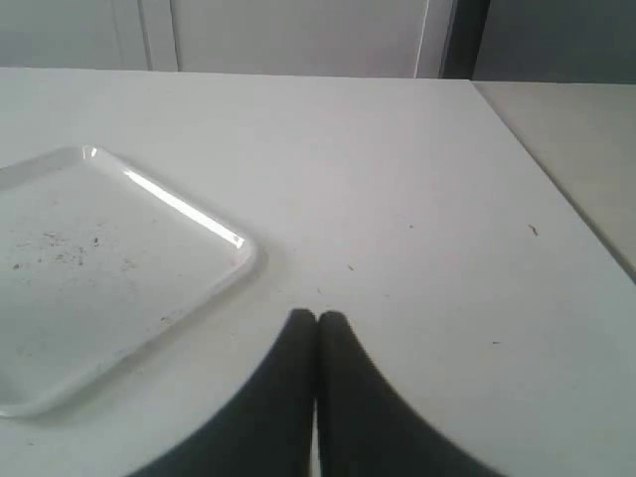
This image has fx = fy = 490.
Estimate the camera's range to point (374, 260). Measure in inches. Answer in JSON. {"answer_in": 15}
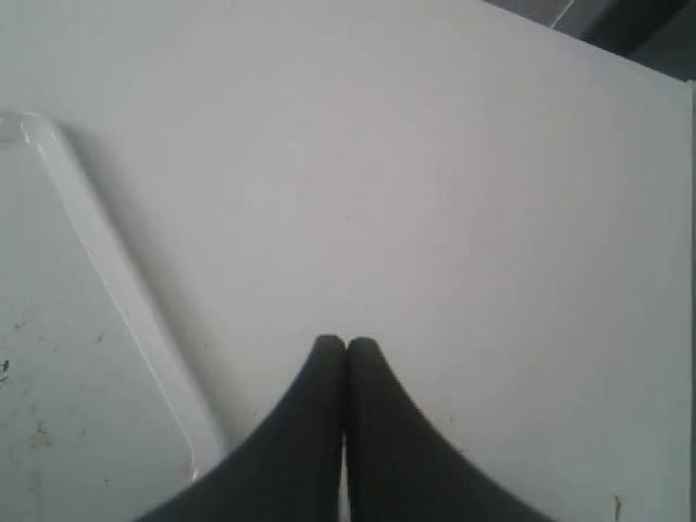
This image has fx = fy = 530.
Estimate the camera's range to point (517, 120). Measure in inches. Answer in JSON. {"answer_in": 16}
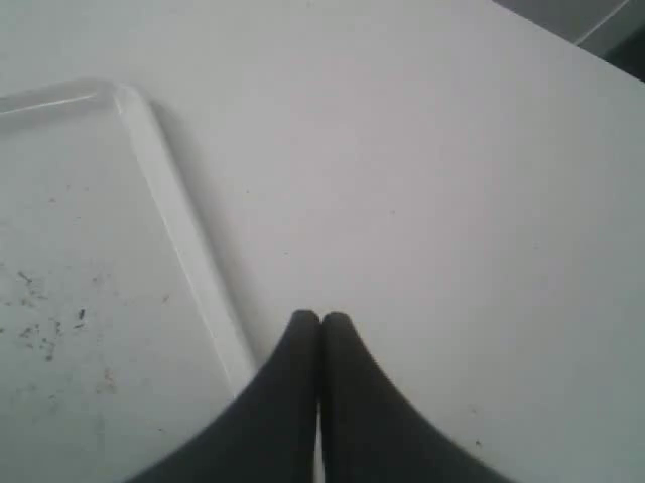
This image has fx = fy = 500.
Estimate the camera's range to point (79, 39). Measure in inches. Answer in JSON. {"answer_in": 13}
